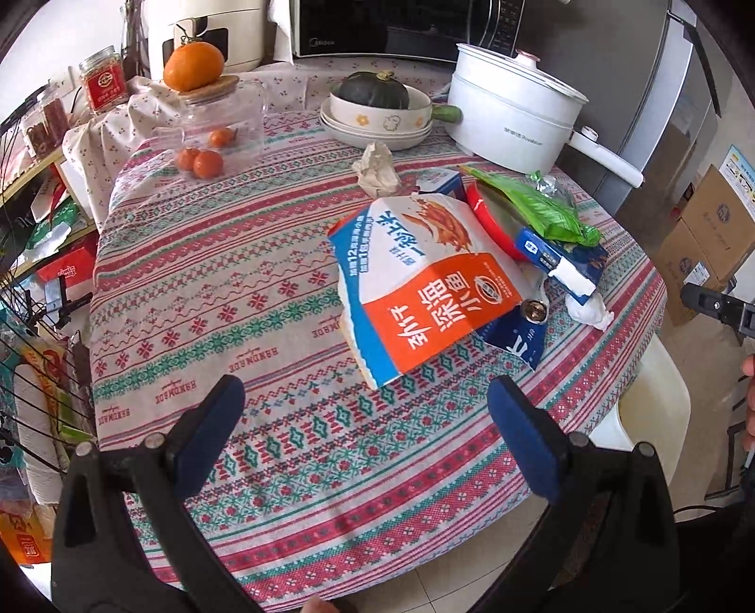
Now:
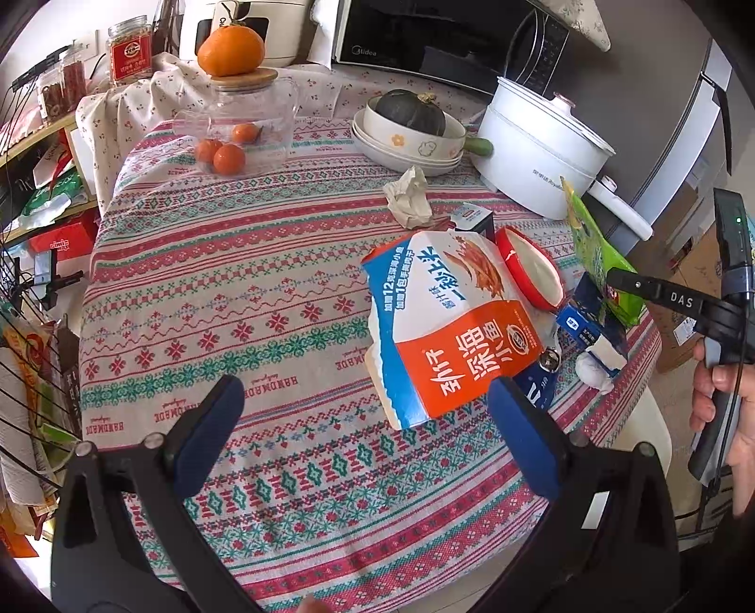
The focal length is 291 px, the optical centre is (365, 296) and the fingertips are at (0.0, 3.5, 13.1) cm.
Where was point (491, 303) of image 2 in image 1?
[455, 256]
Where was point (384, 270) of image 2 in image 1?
[347, 239]
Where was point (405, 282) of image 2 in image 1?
[367, 246]
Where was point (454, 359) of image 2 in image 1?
[418, 312]
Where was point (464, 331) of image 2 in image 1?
[426, 285]
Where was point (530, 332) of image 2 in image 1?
[504, 282]
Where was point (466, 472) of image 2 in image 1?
[451, 430]
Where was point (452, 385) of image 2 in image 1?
[419, 338]
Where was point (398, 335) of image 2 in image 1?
[364, 297]
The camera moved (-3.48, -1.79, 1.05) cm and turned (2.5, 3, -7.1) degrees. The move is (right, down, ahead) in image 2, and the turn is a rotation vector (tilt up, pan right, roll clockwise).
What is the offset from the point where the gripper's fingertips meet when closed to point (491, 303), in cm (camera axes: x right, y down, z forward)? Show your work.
Same point in image 1: (455, 256)
Lens distortion: too large to triangulate
Depth by eye ≈ 20.2 cm
Right of the camera ≈ 9.4 cm
Down from the camera ≈ 0.5 cm
Offset = (right, down, depth) − fingertips = (9.4, 0.5, 20.2) − (0.0, 3.5, 13.1) = (9.4, -3.0, 7.1) cm
Between the fingers? no
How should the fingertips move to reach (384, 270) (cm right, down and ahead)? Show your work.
Same point in image 1: (347, 239)
Lens distortion: small
With the camera's turn undone = (347, 239) rotated by (-2.5, -3, 7.1) degrees = (338, 249)
Parallax in x = 338 − 384 = -46 px
Pixels from centre = 338 − 365 = -27 px
Depth = (focal length × move right − pixels from centre × move ahead) ÷ parallax = (291 × (-3.48) − (-27) × 1.05) ÷ (-46) = (-1012.68 − (-28.35)) ÷ (-46) = -984.33 ÷ (-46) = 21.4 cm
Right of the camera = (x − centre x) × depth ÷ focal length = (384 − 365) × 21.4 ÷ 291 = 1.4 cm
Down from the camera = (y − centre y) × depth ÷ focal length = (270 − 296) × 21.4 ÷ 291 = -1.9 cm
Offset = (right, down, depth) − fingertips = (1.4, -1.9, 21.4) − (0.0, 3.5, 13.1) = (1.4, -5.4, 8.3) cm
Between the fingers? no
